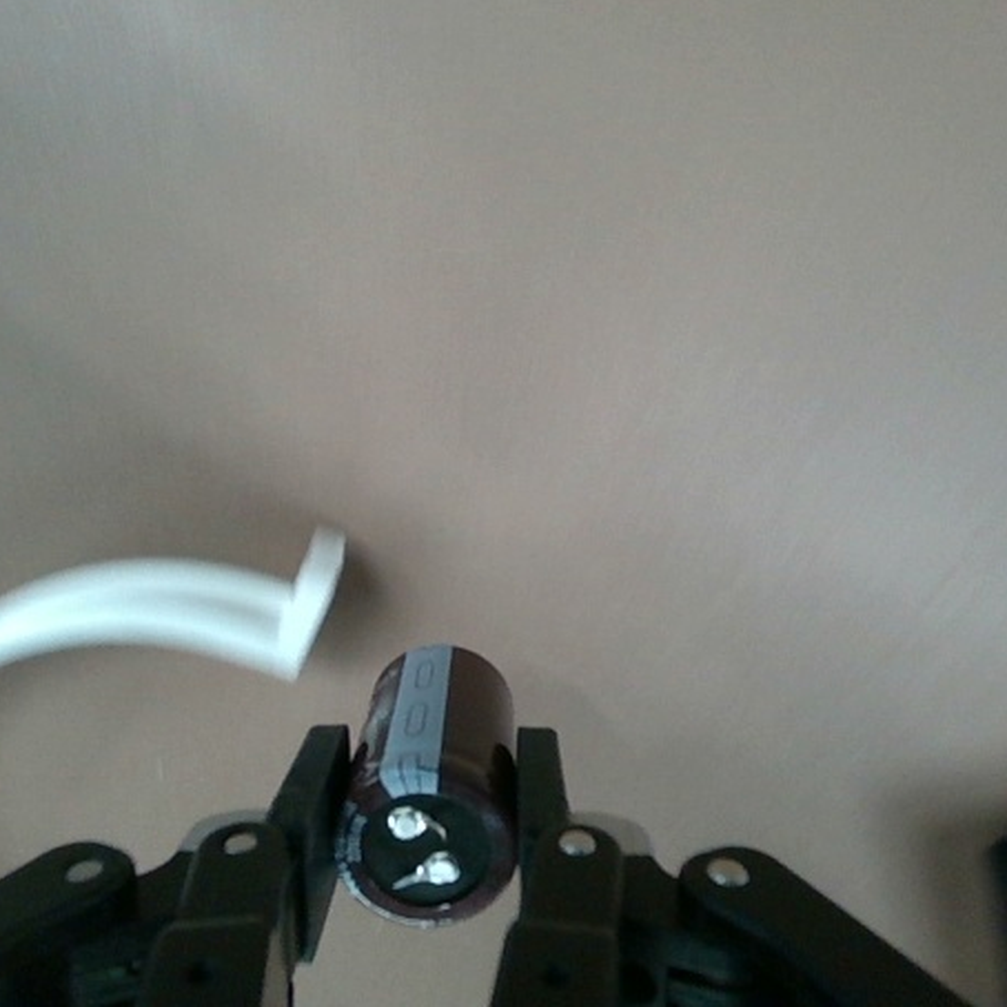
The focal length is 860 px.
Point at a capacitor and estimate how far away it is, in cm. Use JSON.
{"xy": [433, 775], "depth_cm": 13.1}
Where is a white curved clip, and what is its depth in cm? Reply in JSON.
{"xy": [12, 628], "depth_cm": 18.7}
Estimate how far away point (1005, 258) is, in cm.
20.9
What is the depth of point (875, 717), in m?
0.229
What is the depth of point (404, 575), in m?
0.214
